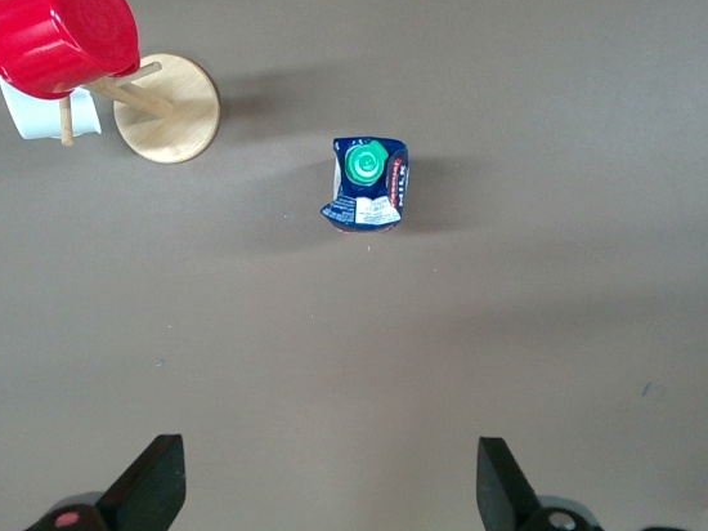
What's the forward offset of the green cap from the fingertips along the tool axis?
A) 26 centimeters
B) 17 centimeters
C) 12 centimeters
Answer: A)
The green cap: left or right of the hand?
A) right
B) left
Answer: A)
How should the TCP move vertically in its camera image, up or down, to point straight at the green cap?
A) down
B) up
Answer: B)
